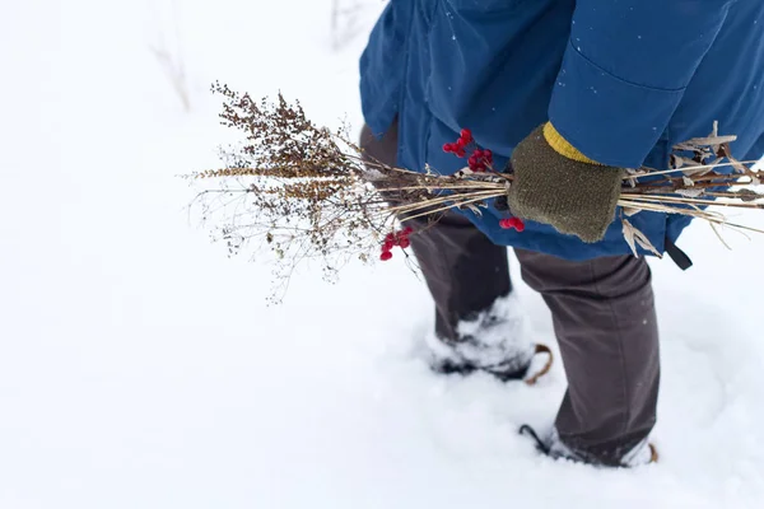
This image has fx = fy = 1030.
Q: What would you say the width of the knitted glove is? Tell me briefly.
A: It's about 0.09 m across.
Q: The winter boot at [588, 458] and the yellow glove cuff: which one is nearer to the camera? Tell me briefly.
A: Looks like the yellow glove cuff.
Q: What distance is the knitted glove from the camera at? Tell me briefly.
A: Somewhere near 1.14 m.
